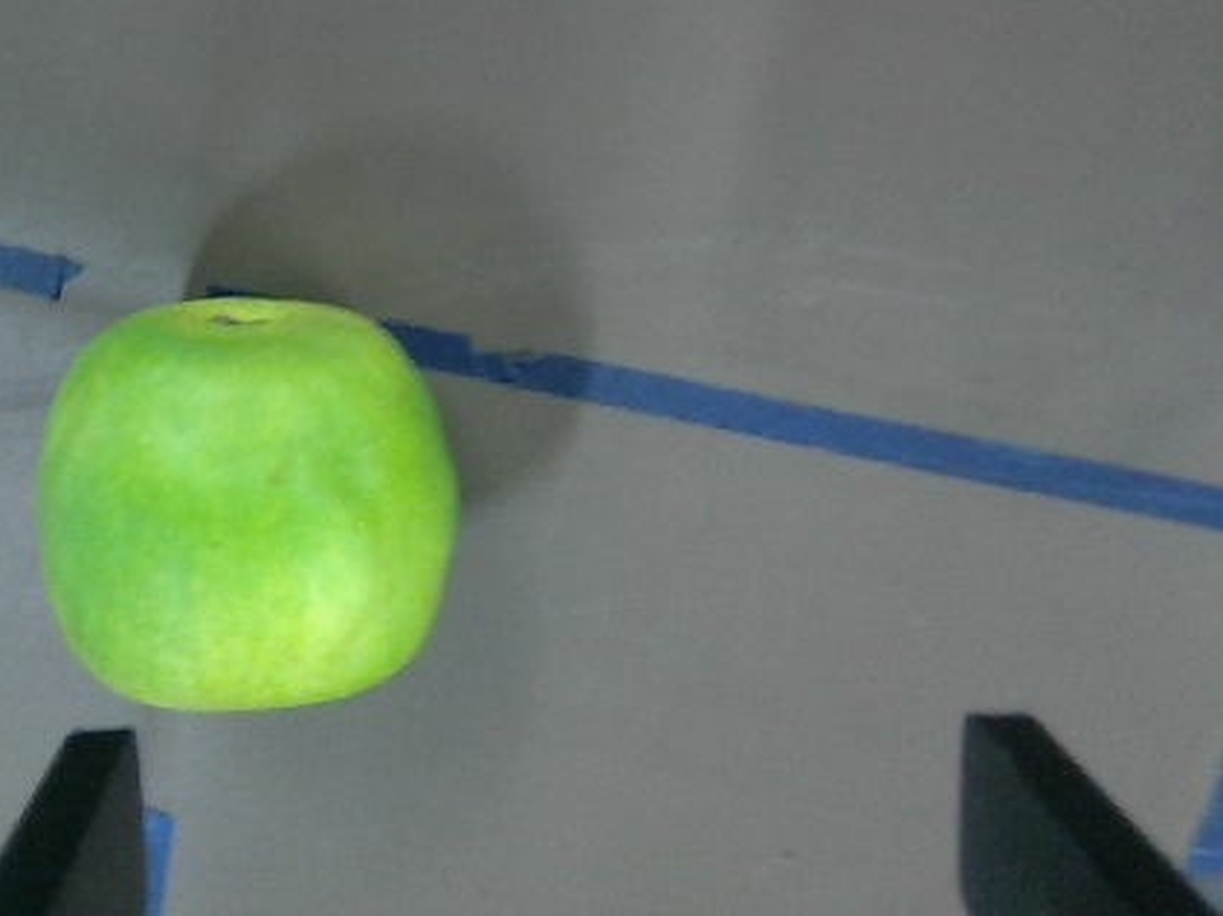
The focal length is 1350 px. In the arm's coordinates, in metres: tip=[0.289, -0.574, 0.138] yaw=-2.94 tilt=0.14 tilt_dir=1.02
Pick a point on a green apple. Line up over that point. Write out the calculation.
Green apple: at (247, 482)
Where the gripper would land: (558, 398)
Gap right in the picture ~ -0.053 m
Gap up in the picture ~ 0.006 m (measured parallel to the ground, though from here the point appears below the landing spot)
Picture right, in the arm's axes = (cos(yaw), sin(yaw)) = (cos(-2.94), sin(-2.94)) = (-0.980, -0.200)
Picture up, in the arm's axes = (-sin(yaw), cos(yaw)) = (0.200, -0.980)
Move = gap right * picture right + gap up * picture up = -0.053 * (-0.980, -0.200) + 0.006 * (0.200, -0.980) = (0.053, 0.005) m
Goal = tip + move = (0.289, -0.574) + (0.053, 0.005) = (0.342, -0.569) m
Distance to move = sqrt(0.053**2 + 0.005**2) = 0.053 m
Lined up already (within 0.02 m)? 0.053 >= 0.02, so no
